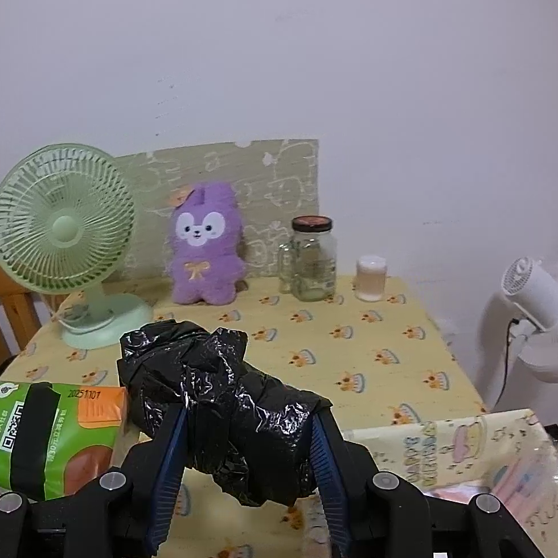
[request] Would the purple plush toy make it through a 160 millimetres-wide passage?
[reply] Yep
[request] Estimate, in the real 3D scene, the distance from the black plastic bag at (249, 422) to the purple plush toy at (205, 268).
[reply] 510 millimetres
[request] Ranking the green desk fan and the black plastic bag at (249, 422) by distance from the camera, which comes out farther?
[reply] The green desk fan
